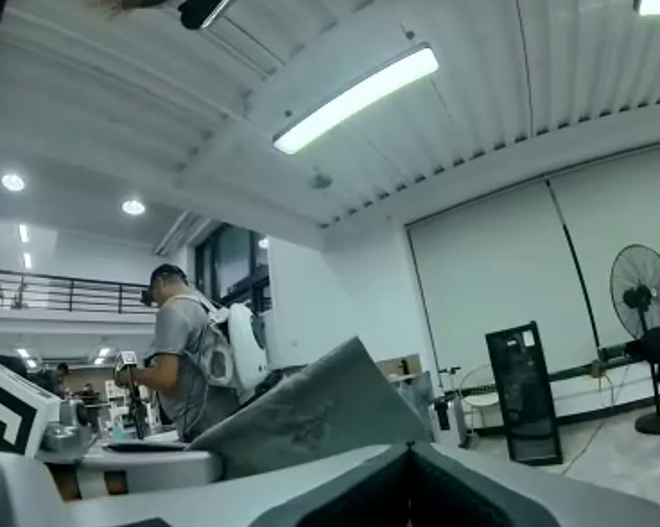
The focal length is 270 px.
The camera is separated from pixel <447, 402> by 1.95 m.
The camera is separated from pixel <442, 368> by 2.79 m.
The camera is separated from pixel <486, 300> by 2.63 m.
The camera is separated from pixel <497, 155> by 2.61 m.
